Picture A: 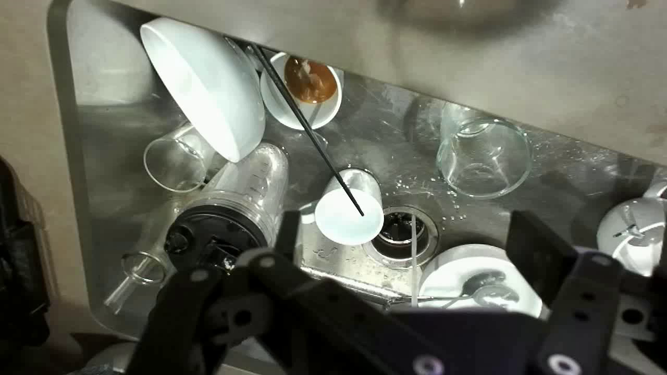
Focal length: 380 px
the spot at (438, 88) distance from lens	266 millimeters
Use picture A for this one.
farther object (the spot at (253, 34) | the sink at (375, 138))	the sink at (375, 138)
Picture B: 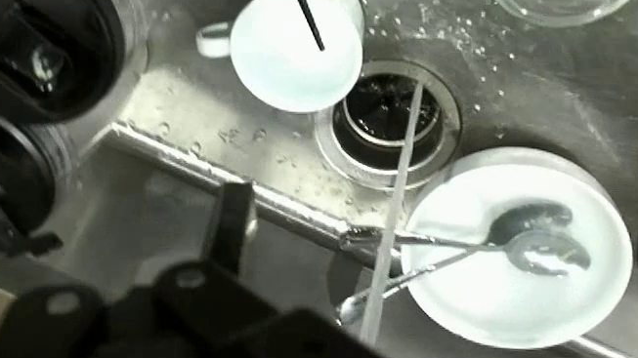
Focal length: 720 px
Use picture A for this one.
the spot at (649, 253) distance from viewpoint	492 millimeters
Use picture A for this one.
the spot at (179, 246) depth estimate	354 millimeters
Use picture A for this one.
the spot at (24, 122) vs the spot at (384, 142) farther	the spot at (384, 142)
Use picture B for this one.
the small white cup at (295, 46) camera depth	466 millimeters
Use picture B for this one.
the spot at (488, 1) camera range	493 millimeters
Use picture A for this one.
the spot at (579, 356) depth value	73 millimeters
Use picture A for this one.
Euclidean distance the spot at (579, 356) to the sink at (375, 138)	439 millimeters
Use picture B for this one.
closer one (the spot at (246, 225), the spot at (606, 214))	the spot at (246, 225)
